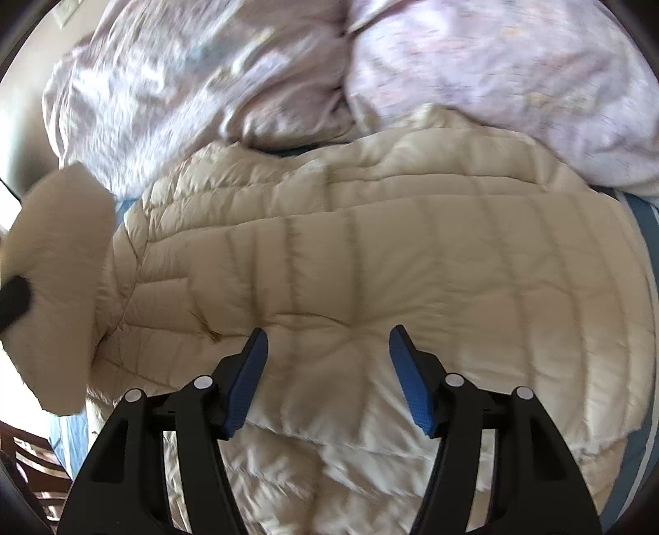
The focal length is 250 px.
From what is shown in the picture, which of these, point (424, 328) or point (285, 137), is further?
point (285, 137)

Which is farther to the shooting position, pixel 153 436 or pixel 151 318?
pixel 151 318

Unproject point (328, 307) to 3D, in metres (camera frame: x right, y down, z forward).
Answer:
(-0.001, 0.022, 0.155)

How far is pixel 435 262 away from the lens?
14.6cm

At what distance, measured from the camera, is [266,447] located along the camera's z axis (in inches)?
4.83

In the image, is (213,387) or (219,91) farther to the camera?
(219,91)

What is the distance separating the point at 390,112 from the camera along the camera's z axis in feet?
0.691

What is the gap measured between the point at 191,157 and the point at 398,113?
0.220 meters

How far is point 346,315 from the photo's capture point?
153 millimetres

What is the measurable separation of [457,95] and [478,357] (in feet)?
0.718

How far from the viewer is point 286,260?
0.535 feet

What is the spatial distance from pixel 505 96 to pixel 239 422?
0.295 m

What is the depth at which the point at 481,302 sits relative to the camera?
13.2 centimetres

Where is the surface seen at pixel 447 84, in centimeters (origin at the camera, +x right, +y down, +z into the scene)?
(10.8, -17.1, 16.8)

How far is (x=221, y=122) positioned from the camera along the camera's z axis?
8.92 inches

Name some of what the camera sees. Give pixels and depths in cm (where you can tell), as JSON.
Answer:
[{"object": "jacket", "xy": [412, 254], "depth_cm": 14.9}, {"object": "lifted sleeve", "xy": [58, 254]}]

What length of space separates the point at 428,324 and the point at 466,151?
141mm

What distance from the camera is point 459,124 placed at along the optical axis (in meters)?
0.169
